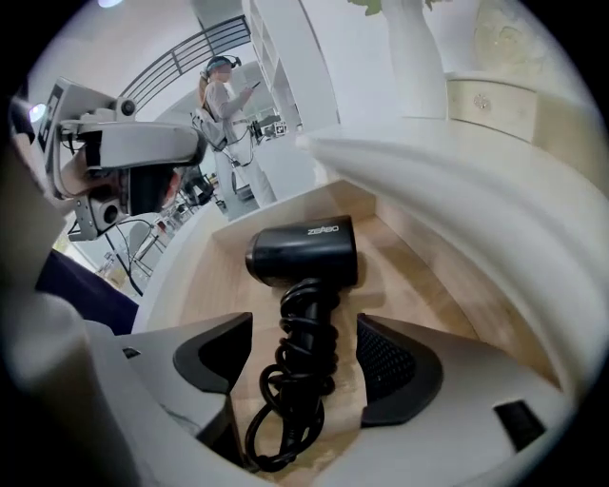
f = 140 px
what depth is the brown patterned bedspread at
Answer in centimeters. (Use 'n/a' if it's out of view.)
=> n/a
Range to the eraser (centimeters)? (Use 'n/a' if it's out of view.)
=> n/a
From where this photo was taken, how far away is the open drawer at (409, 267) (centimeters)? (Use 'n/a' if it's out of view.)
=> 14.5 centimeters.
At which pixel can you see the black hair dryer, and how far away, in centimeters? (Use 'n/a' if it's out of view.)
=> (304, 256), 13.0 centimeters
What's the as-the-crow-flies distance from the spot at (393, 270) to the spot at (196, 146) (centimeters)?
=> 21.5 centimeters.
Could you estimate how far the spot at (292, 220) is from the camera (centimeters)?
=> 19.9 centimeters.
